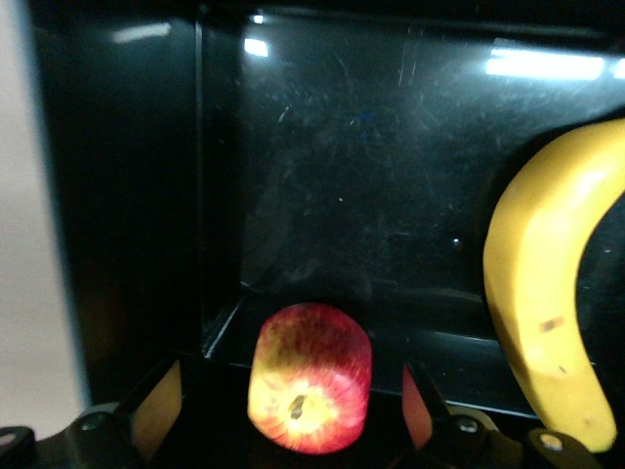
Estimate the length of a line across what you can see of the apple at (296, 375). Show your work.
Physical size ≈ 5.9 cm
Edge pixels: (252, 369), (369, 386)
Size in pixels = √((369 - 252)² + (386 - 369)²) = 118 px
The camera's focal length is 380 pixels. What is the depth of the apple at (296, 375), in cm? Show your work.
Distance from the camera = focal length × physical size / size in pixels = 380 × 5.9 / 118 = 19.0 cm
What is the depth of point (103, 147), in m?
0.143
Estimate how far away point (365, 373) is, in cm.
19.1
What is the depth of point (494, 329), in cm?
21.2
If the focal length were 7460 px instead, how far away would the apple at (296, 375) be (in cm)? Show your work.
Distance from the camera = focal length × physical size / size in pixels = 7460 × 5.9 / 118 = 373.0 cm
